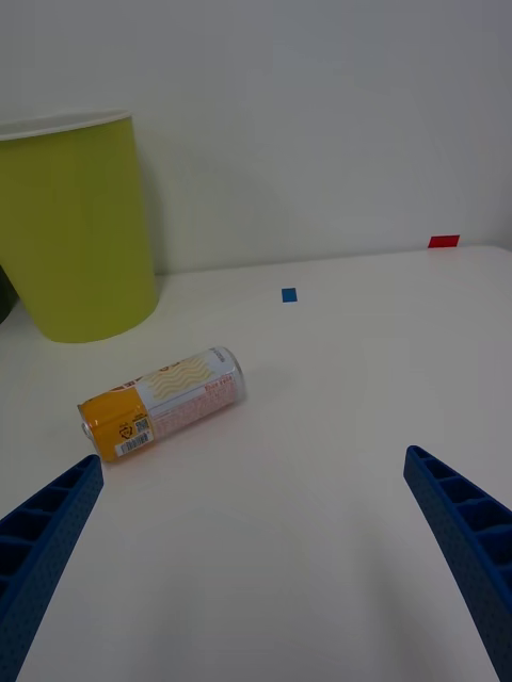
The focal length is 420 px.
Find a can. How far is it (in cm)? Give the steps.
Position in the image: (163, 402)
Edges: (89, 436), (238, 366)
Apparent size = √((238 - 89)² + (436 - 366)²) = 165 px
Real size ≈ 13.1 cm
Depth = focal length × real size / apparent size = 420 × 13.1 / 165 = 33.3 cm
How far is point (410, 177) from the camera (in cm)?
57.9
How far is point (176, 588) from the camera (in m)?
0.254
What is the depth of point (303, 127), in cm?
53.6
